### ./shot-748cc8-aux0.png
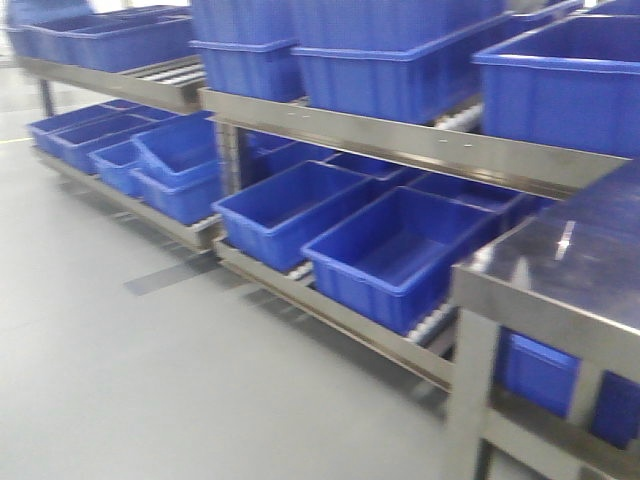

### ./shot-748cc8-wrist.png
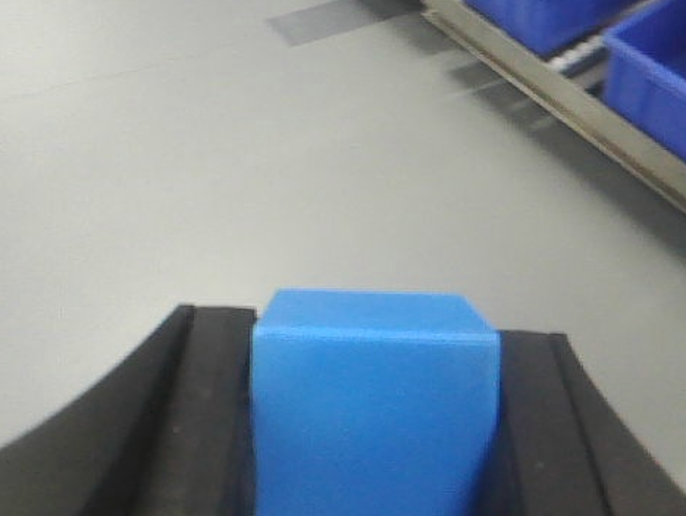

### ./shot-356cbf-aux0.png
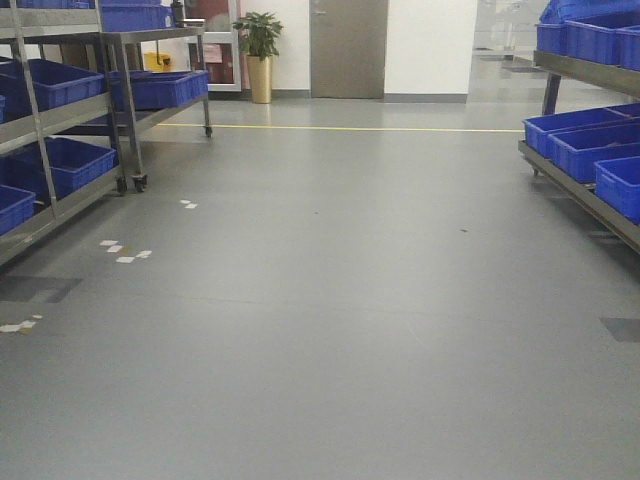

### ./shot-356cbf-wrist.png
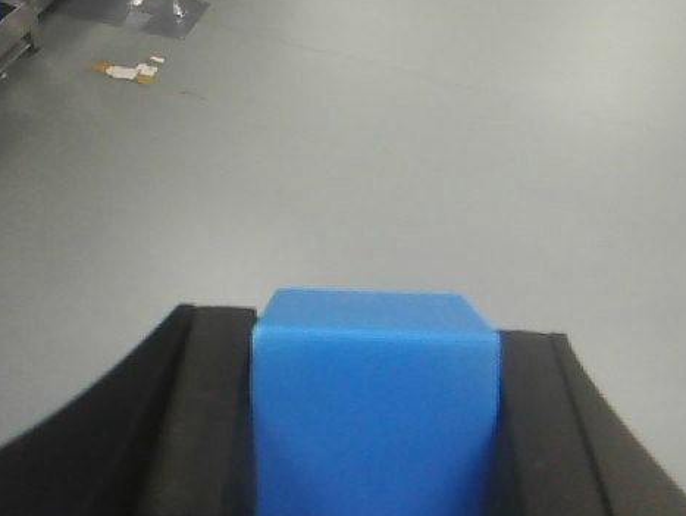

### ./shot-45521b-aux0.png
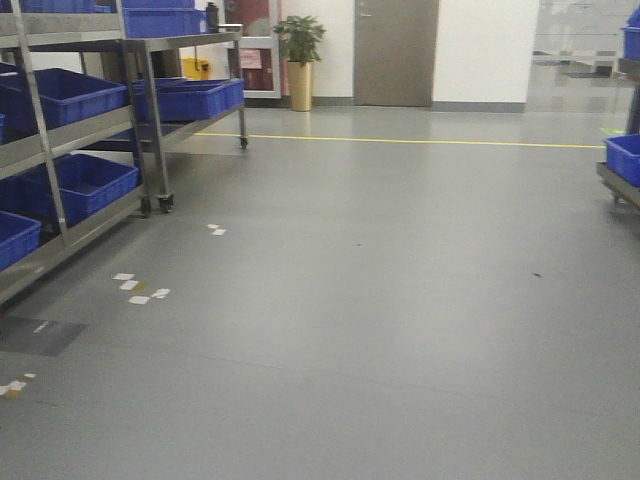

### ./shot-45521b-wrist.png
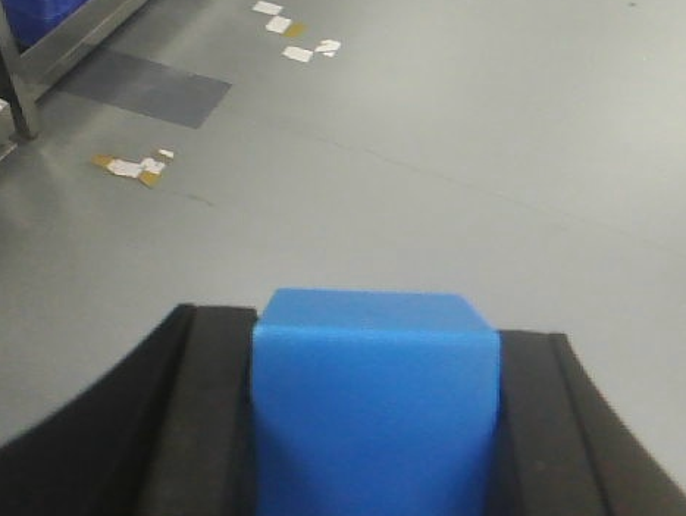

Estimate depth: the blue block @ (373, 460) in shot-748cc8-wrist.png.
0.4 ft.
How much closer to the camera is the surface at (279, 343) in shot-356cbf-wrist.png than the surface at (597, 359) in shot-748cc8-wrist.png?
3.8 ft.
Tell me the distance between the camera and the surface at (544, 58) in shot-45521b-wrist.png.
5.7 ft.
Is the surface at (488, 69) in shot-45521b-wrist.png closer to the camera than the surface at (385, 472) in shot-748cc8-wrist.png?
No.
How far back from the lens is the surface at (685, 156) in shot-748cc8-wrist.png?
4.0 ft.
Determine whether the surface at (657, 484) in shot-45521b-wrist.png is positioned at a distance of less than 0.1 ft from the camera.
No.
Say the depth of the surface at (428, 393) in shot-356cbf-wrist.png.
0.4 ft.
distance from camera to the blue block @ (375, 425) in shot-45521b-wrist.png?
0.4 ft.
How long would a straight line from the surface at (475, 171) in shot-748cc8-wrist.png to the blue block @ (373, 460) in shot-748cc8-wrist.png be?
4.8 ft.
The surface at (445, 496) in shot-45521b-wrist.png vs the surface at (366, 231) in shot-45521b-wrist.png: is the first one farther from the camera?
No.
